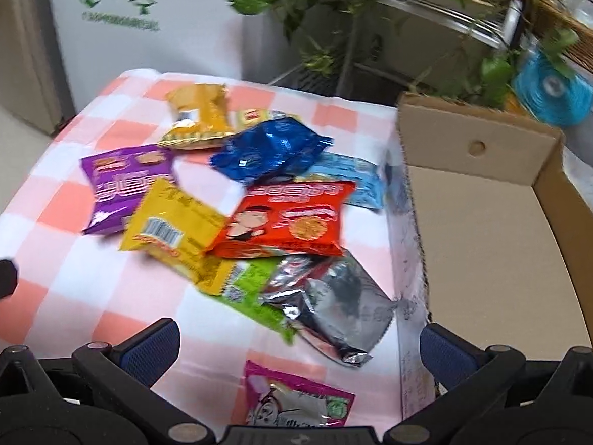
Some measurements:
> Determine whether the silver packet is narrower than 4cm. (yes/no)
no
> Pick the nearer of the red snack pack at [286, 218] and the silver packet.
silver packet
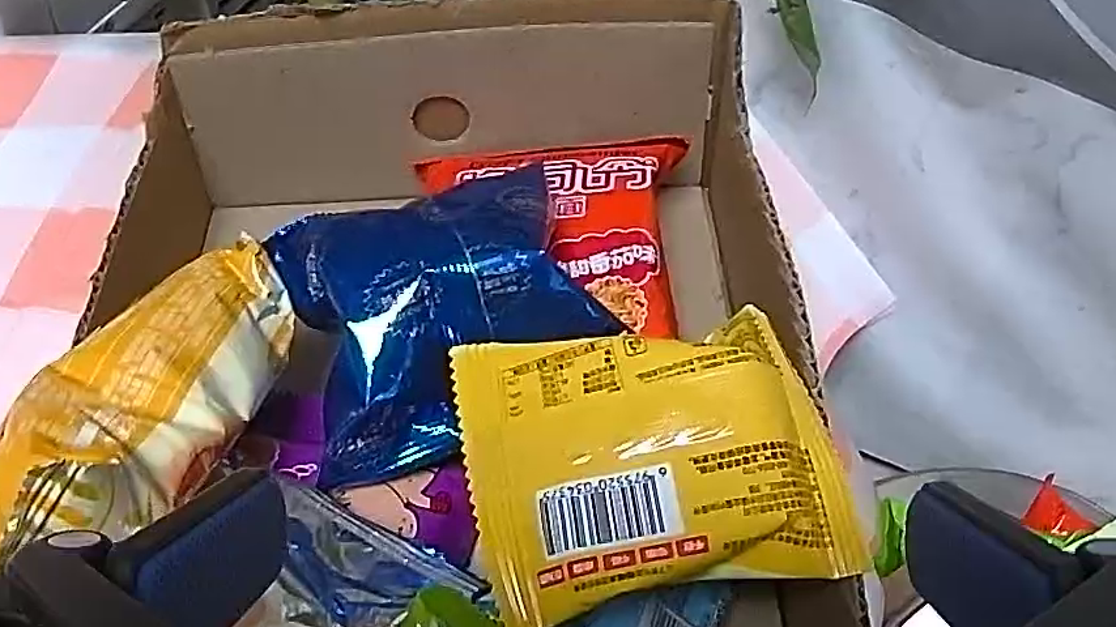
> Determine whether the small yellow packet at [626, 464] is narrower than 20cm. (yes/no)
yes
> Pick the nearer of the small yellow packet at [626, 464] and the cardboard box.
small yellow packet
